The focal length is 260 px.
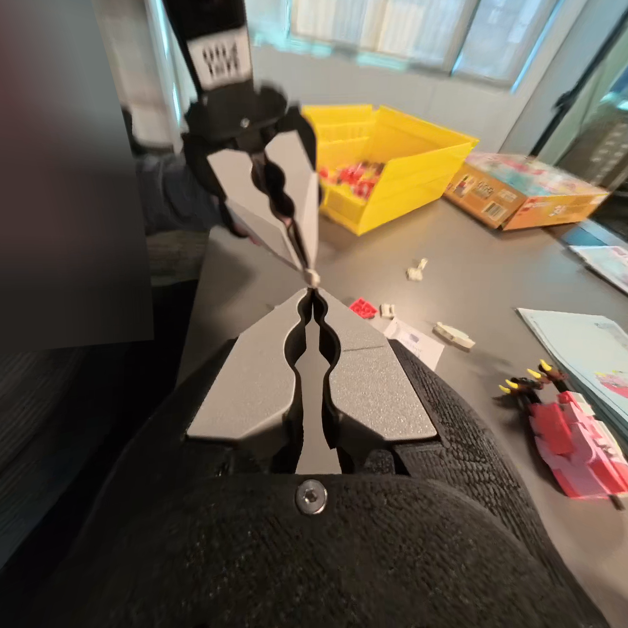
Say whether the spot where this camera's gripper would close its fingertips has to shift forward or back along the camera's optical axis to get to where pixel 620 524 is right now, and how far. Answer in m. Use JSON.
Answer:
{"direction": "forward", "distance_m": 0.021}

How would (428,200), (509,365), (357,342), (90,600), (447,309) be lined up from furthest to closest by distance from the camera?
(428,200), (447,309), (509,365), (357,342), (90,600)

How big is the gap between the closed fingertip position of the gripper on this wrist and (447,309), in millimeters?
212

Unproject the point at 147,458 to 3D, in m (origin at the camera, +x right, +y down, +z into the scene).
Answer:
(-0.038, 0.033, 0.060)

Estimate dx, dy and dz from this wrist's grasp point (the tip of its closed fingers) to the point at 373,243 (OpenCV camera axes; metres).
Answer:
(0.086, -0.088, 0.225)

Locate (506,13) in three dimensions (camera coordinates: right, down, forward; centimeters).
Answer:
(164.7, -256.7, 225.4)

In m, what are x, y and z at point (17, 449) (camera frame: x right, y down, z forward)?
(-0.191, 0.087, 0.170)

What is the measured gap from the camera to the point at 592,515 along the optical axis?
0.573 feet

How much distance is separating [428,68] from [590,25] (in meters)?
1.28

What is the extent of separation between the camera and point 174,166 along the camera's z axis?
0.849 ft

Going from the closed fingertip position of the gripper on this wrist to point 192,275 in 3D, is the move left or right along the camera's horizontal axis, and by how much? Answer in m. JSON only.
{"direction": "left", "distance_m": 0.581}

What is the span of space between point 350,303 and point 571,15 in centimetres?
389.7

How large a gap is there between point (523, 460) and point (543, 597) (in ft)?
0.68

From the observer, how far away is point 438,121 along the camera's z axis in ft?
8.84

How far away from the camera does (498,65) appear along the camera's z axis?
2501 millimetres

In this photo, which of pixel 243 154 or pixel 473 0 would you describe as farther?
pixel 473 0

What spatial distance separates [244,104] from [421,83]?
318.4 centimetres

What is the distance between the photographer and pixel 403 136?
0.52m

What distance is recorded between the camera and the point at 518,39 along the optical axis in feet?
7.84

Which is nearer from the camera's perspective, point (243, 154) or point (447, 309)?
point (243, 154)

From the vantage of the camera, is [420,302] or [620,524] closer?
[620,524]

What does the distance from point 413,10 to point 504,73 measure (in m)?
1.13

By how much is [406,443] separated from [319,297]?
7.4 centimetres

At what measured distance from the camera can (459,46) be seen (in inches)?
92.65

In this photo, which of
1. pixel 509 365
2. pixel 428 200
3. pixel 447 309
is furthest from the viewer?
pixel 428 200

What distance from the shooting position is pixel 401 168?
1.088 feet

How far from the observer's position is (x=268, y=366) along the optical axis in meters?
0.09
